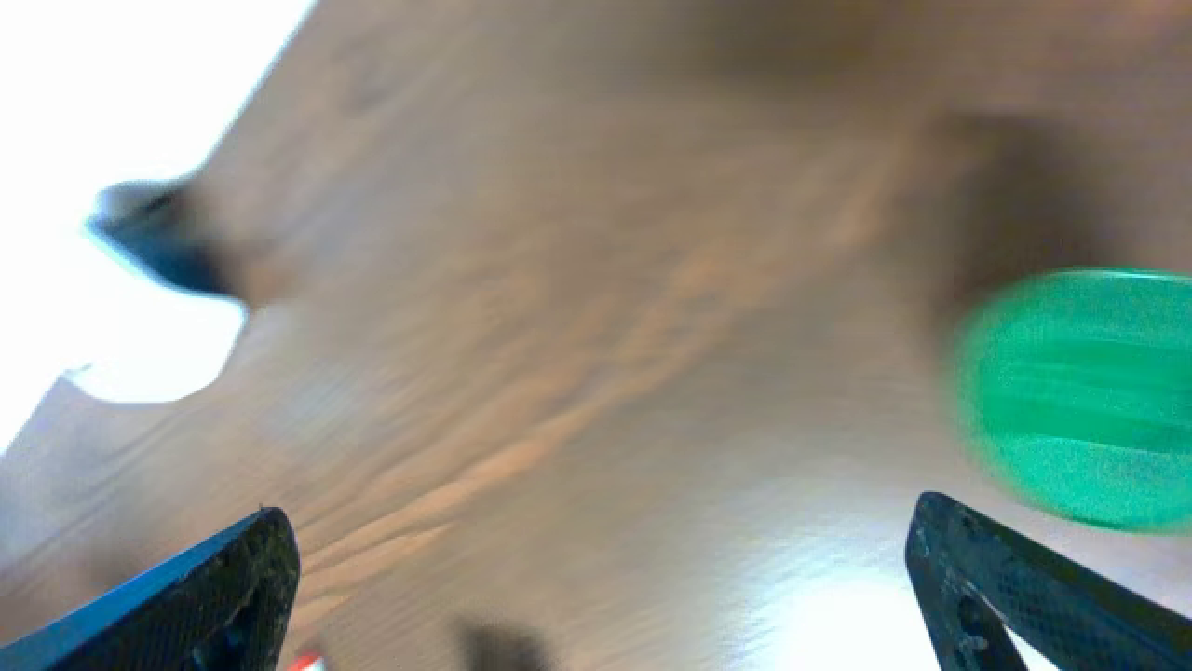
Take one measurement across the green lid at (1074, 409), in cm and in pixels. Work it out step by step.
Physical size ~ 6.1 cm
Opposite edges: (1074, 271), (1074, 517)
Apparent size = 517 - 271 = 246 px
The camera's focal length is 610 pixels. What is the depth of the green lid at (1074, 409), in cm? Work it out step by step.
Depth = focal length * physical size / apparent size = 610 * 6.1 / 246 = 15.1 cm
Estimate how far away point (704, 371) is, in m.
0.28
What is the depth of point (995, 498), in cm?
22.7
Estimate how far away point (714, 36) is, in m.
0.28
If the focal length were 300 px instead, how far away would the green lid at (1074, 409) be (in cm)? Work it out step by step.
Depth = focal length * physical size / apparent size = 300 * 6.1 / 246 = 7.4 cm
